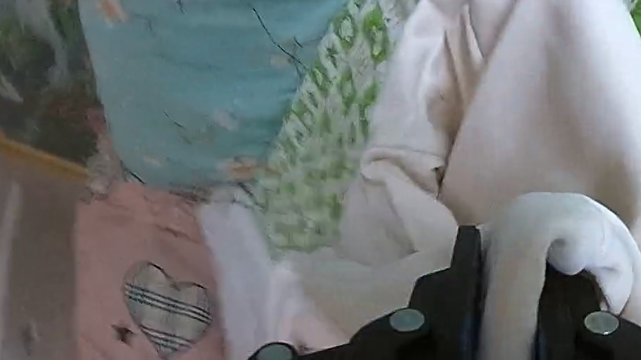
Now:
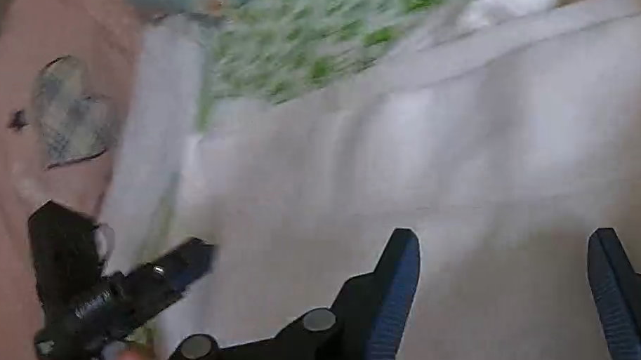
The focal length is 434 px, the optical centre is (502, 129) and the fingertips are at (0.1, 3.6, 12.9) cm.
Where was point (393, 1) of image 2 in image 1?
[356, 132]
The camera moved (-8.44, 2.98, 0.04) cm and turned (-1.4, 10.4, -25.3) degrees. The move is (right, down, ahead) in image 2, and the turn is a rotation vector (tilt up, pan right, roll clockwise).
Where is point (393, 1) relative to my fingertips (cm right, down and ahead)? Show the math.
In image 1: (356, 132)
Lens distortion: small
With the camera's turn undone = (356, 132) rotated by (1.4, -10.4, 25.3) degrees = (280, 36)
Shift in x = 280 − 393 = -113 px
Pixels from centre = 280 − 502 = -222 px
Depth = (focal length × move right − pixels from centre × move ahead) / shift = (434 × (-8.44) − (-222) × 0.04) / (-113) = (-3662.96 − (-8.88)) / (-113) = -3654.08 / (-113) = 32.3 cm
Right of the camera ≈ -8.5 cm
Down from the camera ≈ -10.1 cm
From the fingertips = (right, down, depth) − fingertips = (-8.5, -10.1, 32.3) − (0.1, 3.6, 12.9) = (-8.6, -13.7, 19.4) cm
If I closed now, would that point be between the fingertips? no
